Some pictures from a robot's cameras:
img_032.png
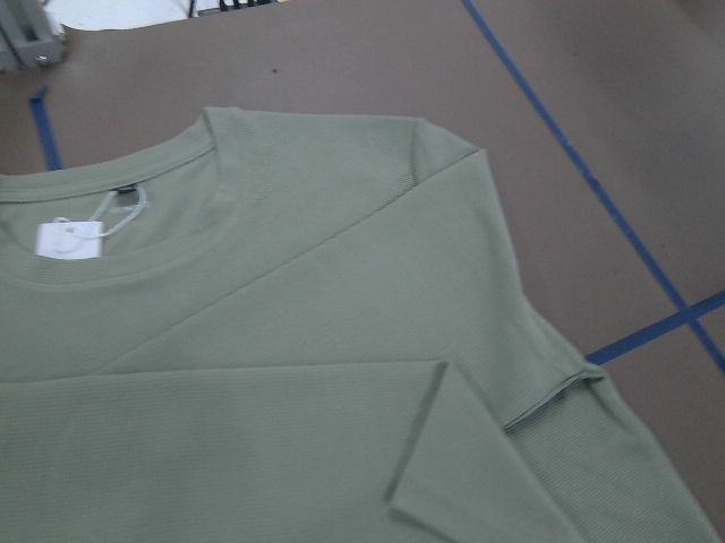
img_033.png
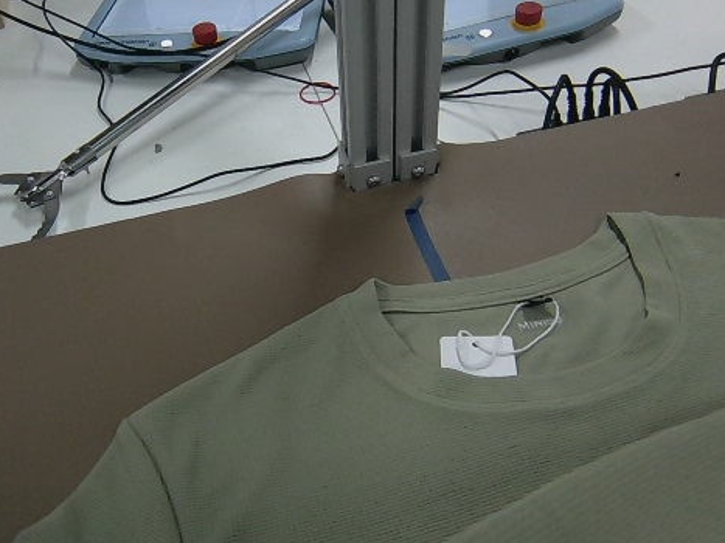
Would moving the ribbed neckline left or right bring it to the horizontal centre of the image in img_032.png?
right
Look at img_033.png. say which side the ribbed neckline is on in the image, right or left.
right
